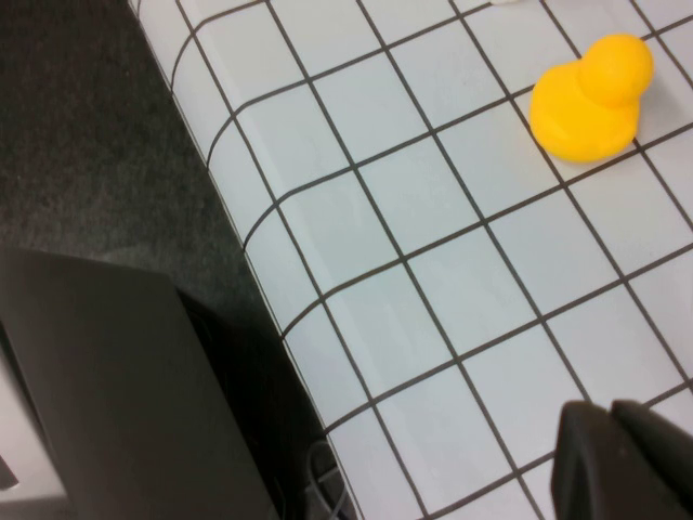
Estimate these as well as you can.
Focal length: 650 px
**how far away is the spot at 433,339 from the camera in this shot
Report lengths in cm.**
Roughly 30.8 cm from the viewpoint.

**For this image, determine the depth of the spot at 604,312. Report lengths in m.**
Estimated at 0.309 m.

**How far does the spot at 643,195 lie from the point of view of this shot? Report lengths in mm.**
Somewhere near 325 mm.

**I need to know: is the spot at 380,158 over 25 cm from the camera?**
Yes.

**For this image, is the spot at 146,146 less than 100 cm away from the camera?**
Yes.

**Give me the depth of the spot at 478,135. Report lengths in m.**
I'd estimate 0.335 m.

